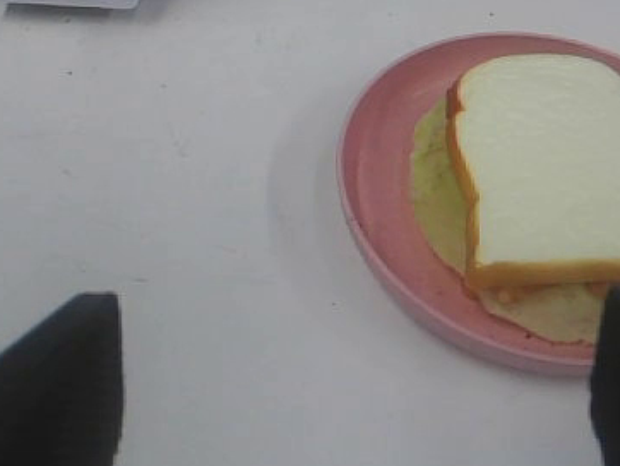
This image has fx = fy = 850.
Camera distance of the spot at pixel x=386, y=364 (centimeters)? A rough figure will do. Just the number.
40
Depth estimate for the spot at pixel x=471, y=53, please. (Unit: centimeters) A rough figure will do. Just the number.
49
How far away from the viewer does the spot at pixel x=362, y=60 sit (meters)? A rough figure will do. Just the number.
0.51
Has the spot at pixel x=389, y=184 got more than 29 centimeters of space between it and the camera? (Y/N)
Y
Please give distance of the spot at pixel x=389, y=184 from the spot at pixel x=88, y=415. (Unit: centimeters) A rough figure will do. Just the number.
35
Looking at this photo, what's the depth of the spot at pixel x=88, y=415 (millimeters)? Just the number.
109
